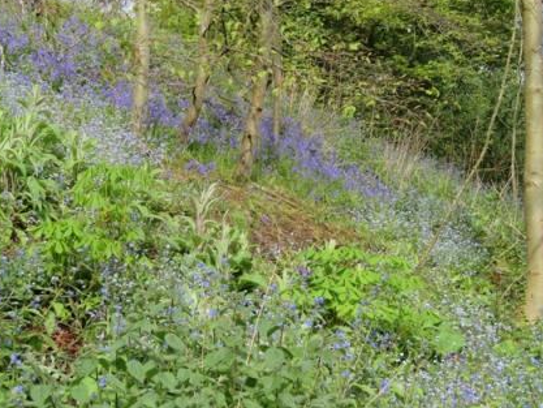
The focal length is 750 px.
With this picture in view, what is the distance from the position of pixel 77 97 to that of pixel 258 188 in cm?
200

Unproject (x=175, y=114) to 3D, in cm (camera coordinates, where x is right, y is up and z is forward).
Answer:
(-109, 102, 852)

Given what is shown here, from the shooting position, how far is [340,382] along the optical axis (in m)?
2.93

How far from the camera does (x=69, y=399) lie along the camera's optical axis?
3268 millimetres

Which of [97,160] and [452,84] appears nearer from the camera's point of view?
[97,160]

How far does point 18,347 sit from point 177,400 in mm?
1245

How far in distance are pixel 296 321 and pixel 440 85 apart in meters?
14.6

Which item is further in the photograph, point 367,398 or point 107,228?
point 107,228

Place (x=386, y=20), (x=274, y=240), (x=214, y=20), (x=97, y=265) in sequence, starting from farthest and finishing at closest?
(x=386, y=20) → (x=214, y=20) → (x=274, y=240) → (x=97, y=265)

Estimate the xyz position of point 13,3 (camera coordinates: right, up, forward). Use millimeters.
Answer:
(-2260, 1758, 6580)

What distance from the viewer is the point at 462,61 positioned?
17.3 metres

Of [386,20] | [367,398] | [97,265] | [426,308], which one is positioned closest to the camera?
[367,398]

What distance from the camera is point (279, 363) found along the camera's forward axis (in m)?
2.58

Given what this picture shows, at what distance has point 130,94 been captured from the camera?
26.5ft

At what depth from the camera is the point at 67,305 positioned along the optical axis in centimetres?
418

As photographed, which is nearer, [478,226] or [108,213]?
[108,213]

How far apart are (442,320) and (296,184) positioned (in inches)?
143

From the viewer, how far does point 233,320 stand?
299 cm

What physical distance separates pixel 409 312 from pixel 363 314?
1.33ft

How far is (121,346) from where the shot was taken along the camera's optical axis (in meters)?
2.65

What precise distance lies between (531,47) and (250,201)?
8.54 ft

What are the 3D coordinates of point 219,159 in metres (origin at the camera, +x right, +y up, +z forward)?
(-0.53, 0.45, 7.65)

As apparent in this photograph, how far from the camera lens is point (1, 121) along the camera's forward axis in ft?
16.5
